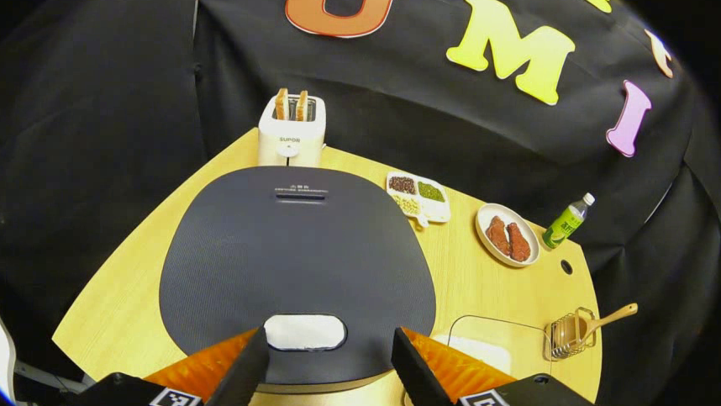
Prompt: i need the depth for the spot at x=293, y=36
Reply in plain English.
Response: Its depth is about 0.577 meters.

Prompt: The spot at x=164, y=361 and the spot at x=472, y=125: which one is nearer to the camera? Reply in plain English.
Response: I'd say the spot at x=164, y=361.

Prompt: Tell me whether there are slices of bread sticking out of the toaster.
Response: Yes, slices of bread are sticking out of the toaster.

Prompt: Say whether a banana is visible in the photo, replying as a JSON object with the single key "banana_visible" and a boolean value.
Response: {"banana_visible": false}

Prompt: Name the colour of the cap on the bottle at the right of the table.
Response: White

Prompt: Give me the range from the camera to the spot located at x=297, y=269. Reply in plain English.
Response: 0.193 meters or so.

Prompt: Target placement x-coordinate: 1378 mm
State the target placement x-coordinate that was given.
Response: The target placement x-coordinate is 1378 mm.

